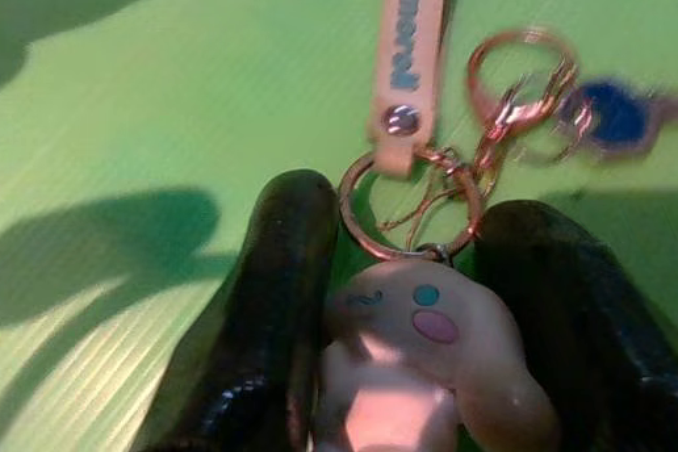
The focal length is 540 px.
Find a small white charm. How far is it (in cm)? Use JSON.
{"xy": [427, 369], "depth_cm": 7.5}
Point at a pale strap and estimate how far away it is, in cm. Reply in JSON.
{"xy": [411, 9], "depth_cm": 11.3}
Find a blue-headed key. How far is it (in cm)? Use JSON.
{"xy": [619, 113], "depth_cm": 10.5}
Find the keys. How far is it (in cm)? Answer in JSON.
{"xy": [527, 105], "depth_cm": 11.2}
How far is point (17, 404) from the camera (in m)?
0.107
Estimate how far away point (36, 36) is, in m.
0.143
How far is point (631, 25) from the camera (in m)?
0.118
